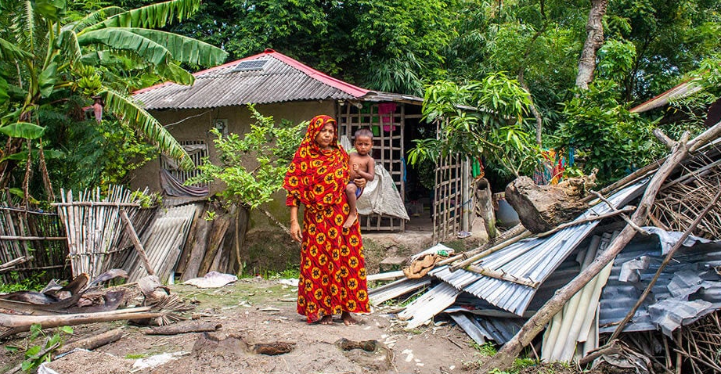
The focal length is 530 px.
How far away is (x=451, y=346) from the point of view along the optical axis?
4.39 meters

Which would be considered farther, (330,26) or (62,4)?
(330,26)

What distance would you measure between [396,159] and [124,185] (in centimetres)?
574

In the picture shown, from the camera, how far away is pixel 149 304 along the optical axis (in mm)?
4842

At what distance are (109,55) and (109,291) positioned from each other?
12.3 ft

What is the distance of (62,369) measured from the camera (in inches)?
136

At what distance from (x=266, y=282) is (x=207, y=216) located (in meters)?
2.08

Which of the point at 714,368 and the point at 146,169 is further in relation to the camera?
the point at 146,169

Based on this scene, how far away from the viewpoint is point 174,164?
33.4 ft

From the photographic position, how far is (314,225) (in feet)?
15.5

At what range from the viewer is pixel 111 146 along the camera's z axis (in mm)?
8981

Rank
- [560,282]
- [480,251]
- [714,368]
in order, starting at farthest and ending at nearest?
[480,251] → [560,282] → [714,368]

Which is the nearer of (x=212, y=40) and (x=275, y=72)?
(x=275, y=72)

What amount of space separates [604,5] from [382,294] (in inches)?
323

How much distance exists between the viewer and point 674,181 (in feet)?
15.1

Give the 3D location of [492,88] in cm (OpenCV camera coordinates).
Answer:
(153, -115, 612)

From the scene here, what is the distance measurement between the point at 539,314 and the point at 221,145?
18.8 ft

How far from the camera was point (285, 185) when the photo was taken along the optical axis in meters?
4.77

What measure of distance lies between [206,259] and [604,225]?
6.27 metres

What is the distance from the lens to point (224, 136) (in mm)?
10028

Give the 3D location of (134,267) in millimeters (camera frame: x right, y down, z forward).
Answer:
(-3335, 1182, 7788)

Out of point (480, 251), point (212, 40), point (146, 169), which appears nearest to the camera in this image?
point (480, 251)

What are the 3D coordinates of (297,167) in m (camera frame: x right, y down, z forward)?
(-0.56, -0.17, 4.74)
